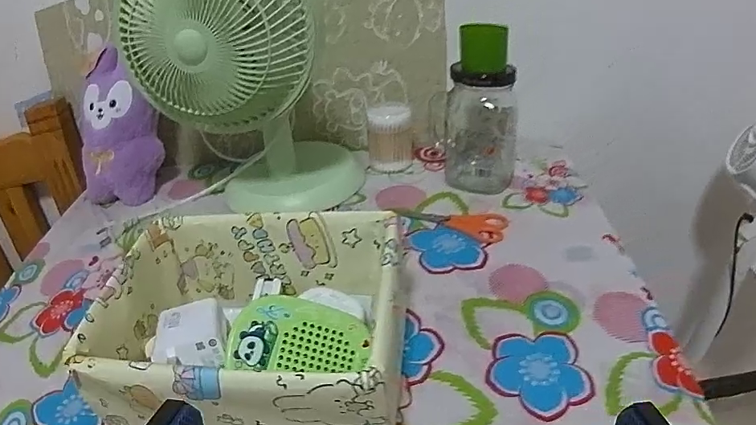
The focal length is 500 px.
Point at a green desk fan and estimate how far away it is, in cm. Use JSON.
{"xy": [226, 53], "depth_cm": 38.3}
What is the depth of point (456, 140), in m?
0.530
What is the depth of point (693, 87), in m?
0.621
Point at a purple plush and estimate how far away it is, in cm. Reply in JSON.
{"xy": [117, 133], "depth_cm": 54.2}
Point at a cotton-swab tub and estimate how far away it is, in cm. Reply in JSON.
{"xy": [389, 137], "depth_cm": 58.9}
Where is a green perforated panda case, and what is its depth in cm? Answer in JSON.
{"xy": [298, 337], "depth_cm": 29.3}
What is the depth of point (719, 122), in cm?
65.2
